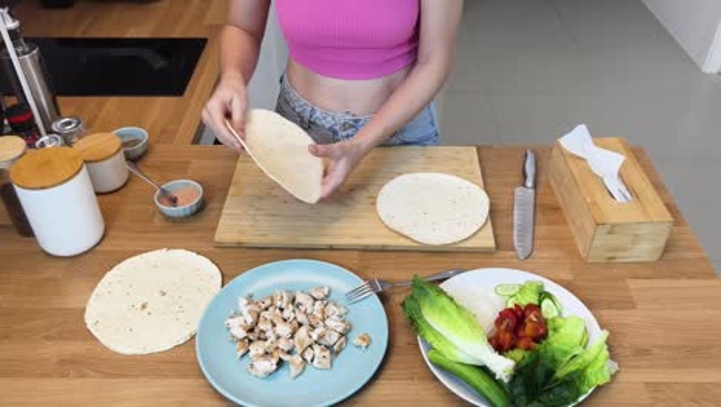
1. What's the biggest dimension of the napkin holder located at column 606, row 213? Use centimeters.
Around 26.3 centimeters, longest side.
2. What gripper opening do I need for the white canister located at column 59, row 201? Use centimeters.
My estimate is 12.0 centimeters.
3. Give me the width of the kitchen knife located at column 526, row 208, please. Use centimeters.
Somewhere near 4.0 centimeters.
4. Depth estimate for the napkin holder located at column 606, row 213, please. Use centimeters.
About 162.5 centimeters.
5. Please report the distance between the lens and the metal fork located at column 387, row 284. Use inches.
63.1 inches or so.
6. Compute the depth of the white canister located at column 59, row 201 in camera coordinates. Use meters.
It's roughly 1.583 meters from the lens.
